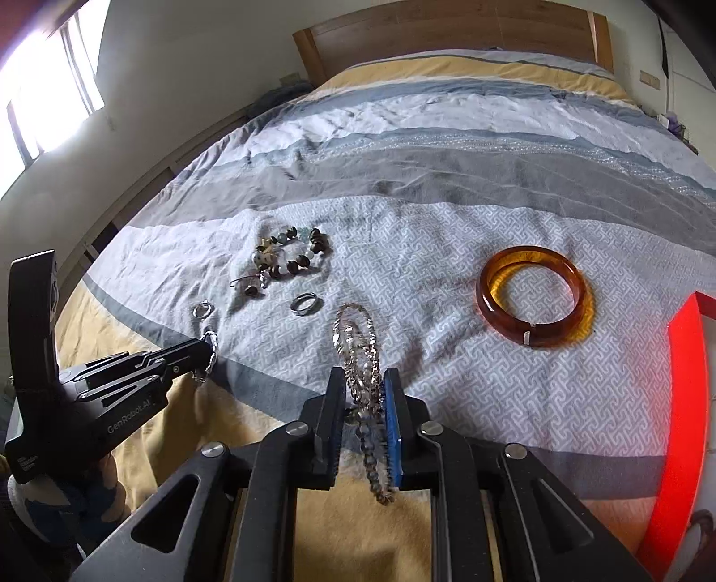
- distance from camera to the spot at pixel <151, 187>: 1.042 meters.
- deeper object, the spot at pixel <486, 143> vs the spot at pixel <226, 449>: The spot at pixel <486, 143>.
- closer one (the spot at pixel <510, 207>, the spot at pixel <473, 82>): The spot at pixel <510, 207>.
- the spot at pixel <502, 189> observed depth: 0.221 meters.
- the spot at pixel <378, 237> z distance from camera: 0.218 meters.
